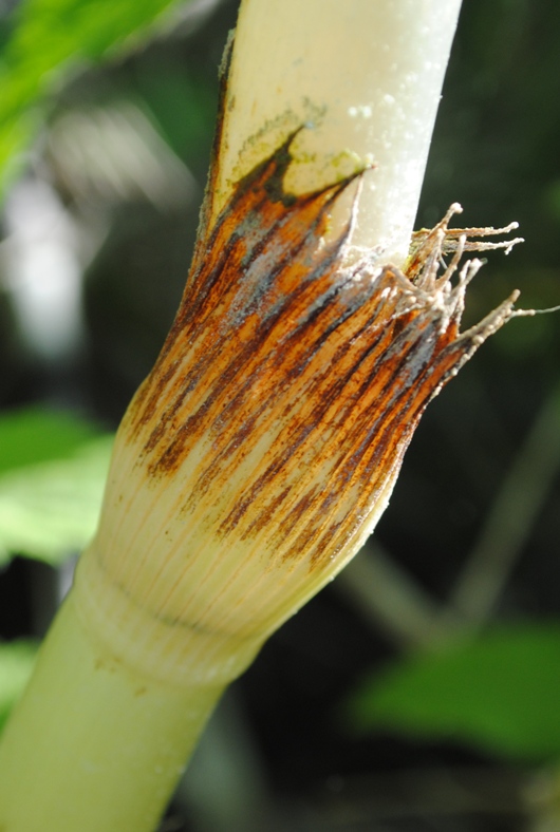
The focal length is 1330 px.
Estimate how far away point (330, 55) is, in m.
0.054
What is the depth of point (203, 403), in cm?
5.8
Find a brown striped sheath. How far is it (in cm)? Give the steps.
Position in the image: (278, 407)
Edge pixels: (168, 618), (358, 174)
Apparent size = √((358 − 168)² + (618 − 174)²) = 483 px
Physical size ≈ 2.1 cm
Depth = focal length × physical size ÷ apparent size = 1330 × 2.1 ÷ 483 = 5.8 cm
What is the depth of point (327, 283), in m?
0.056
